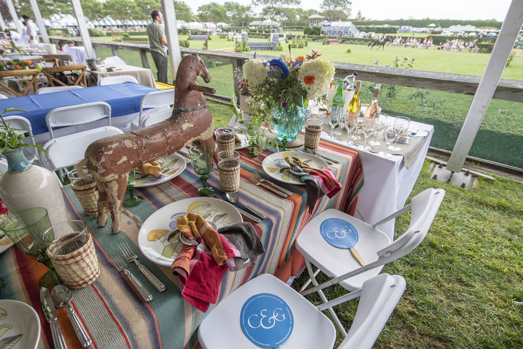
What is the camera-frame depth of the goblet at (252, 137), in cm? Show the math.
Opposite edges: (253, 117), (249, 157)
True size across the line of sight ≈ 20.4 cm
Apparent size = √((253 - 249)² + (157 - 117)²) = 40 px
Focal length ≈ 250 px
Depth = focal length × true size / apparent size = 250 × 20.4 / 40 = 127.5 cm
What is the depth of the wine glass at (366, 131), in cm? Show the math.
Opposite edges: (370, 116), (364, 150)
True size across the line of sight ≈ 18.2 cm
Apparent size = √((370 - 364)² + (150 - 116)²) = 35 px
Depth = focal length × true size / apparent size = 250 × 18.2 / 35 = 130.0 cm
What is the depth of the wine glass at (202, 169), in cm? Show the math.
Opposite edges: (201, 144), (202, 196)
True size across the line of sight ≈ 19.6 cm
Apparent size = √((202 - 201)² + (196 - 144)²) = 52 px
Depth = focal length × true size / apparent size = 250 × 19.6 / 52 = 94.2 cm
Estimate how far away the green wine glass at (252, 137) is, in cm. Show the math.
Opposite edges: (252, 117), (252, 158)
True size across the line of sight ≈ 20.7 cm
Apparent size = 158 - 117 = 41 px
Depth = focal length × true size / apparent size = 250 × 20.7 / 41 = 126.2 cm
